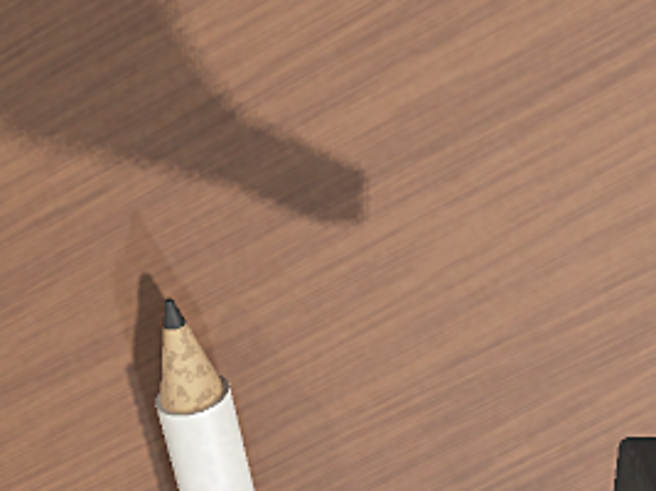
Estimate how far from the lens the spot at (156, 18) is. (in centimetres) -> Around 17.7 centimeters
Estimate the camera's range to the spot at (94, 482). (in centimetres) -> Around 21.6 centimeters
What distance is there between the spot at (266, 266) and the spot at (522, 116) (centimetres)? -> Around 5.3 centimeters
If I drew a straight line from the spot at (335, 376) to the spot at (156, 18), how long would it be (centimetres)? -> Around 7.7 centimeters
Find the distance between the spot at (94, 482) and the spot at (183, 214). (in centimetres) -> Around 6.0 centimeters
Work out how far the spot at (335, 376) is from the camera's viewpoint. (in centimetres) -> Around 21.0 centimeters
